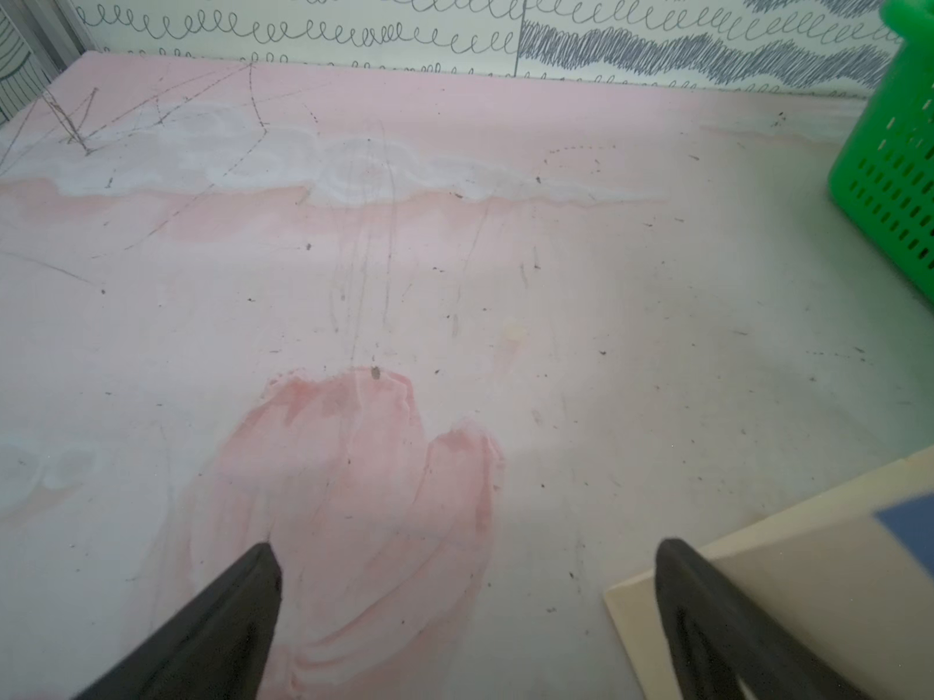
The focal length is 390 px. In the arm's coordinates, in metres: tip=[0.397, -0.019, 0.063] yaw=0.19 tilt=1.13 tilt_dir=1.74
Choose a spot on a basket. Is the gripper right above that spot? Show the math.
Basket: pixel (932, 178)
Spot straight below the gripper: (462, 593)
Offset right in the picture ≈ 0.239 m
Offset up in the picture ≈ 0.167 m
Picture right, in the arm's axes = (cos(yaw), sin(yaw)) = (cos(0.19), sin(0.19)) = (0.982, 0.189)
Picture up, in the arm's axes = (-sin(yaw), cos(yaw)) = (-0.189, 0.982)
Move = offset right · picture right + offset up · picture up = 0.239 · (0.982, 0.189) + 0.167 · (-0.189, 0.982) = (0.203, 0.209) m
Target = tip + move = (0.397, -0.019) + (0.203, 0.209) = (0.600, 0.190) m
Distance to move = √(0.203² + 0.209²) = 0.291 m
Lined up (within 0.02 m)? 0.291 ≥ 0.02, so no
